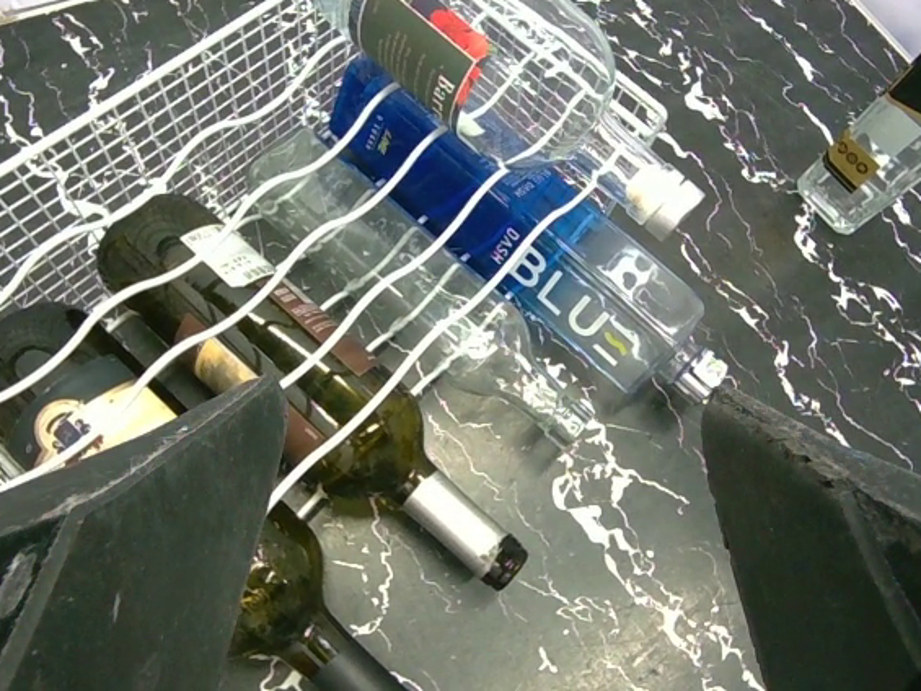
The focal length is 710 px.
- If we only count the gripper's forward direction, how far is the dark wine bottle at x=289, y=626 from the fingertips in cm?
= 1.4
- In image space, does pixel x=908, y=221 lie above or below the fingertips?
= above
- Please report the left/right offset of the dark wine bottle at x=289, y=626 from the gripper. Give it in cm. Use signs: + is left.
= 9.7
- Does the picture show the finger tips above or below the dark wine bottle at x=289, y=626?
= above
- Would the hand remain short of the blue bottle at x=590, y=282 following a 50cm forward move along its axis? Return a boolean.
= false
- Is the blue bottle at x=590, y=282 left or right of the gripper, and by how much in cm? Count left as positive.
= -5.8
